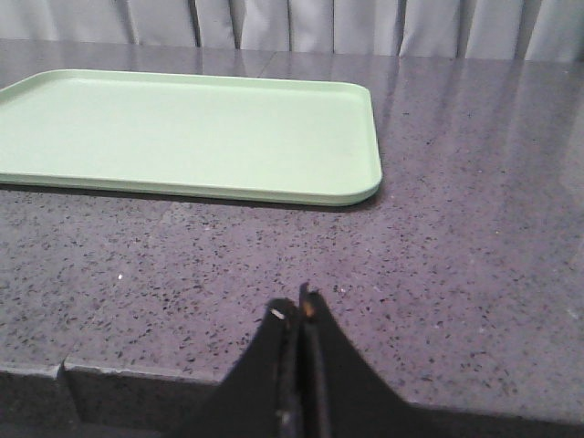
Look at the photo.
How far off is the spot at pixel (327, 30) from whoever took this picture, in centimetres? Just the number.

70.3

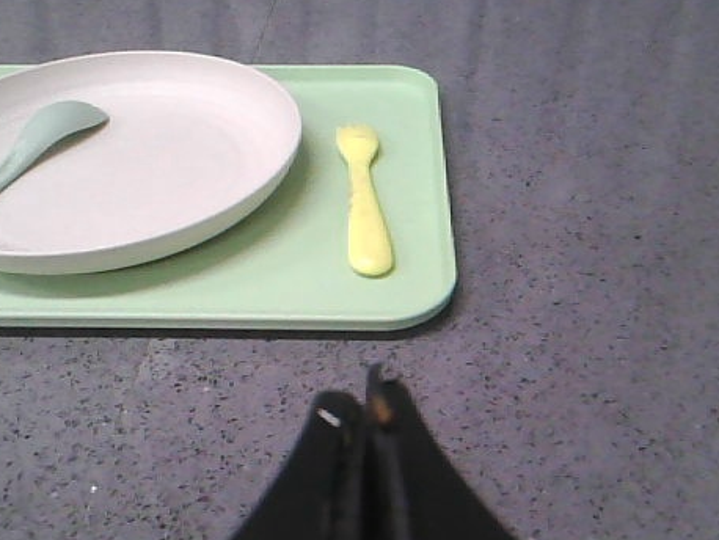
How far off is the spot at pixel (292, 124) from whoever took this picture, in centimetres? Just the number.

44.4

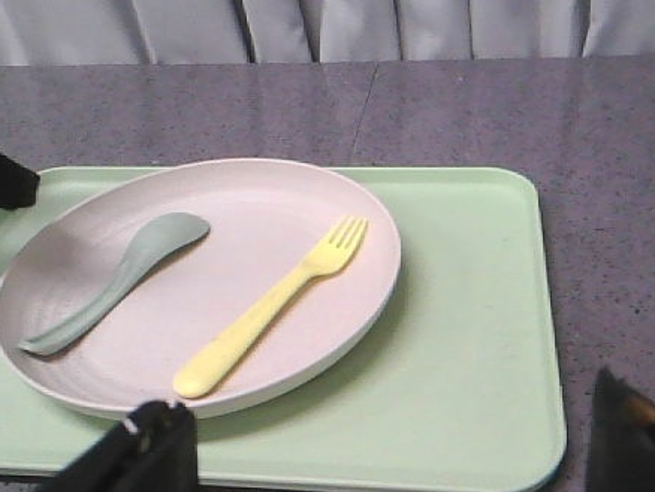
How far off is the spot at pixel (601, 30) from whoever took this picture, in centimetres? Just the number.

66.6

